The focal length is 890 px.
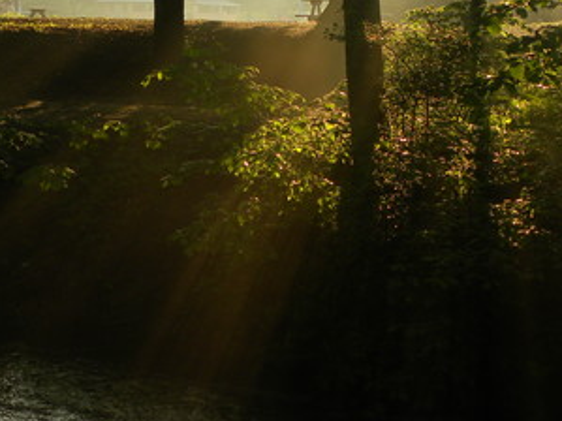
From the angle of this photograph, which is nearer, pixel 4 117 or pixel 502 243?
pixel 502 243

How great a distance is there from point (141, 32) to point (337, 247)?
433 inches

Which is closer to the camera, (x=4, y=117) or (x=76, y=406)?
(x=76, y=406)

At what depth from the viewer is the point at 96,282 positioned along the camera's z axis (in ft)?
33.6

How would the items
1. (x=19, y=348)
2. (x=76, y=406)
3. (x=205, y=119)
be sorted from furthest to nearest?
(x=205, y=119), (x=19, y=348), (x=76, y=406)

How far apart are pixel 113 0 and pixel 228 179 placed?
192ft

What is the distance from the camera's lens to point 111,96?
15.7 meters

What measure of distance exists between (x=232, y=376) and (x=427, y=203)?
257 cm

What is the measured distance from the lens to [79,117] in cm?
1295

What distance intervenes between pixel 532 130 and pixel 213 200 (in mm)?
3627

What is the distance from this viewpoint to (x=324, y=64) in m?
17.3

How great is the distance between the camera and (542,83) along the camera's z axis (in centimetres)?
769

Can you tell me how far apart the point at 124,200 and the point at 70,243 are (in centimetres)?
88

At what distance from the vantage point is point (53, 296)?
33.5 feet

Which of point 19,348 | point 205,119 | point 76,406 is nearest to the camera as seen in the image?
point 76,406

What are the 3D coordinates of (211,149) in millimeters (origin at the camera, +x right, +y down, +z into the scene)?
(-911, -800, 11486)

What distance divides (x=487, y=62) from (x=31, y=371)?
5571mm

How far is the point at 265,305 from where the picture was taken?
9.19 meters

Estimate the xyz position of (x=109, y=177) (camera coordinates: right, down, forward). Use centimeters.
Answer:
(-224, -43, 1150)

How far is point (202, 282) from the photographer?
31.8ft

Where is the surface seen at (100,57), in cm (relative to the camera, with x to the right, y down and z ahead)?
(-362, -307, 1747)

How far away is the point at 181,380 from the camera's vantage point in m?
8.66

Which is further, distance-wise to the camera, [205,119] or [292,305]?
[205,119]
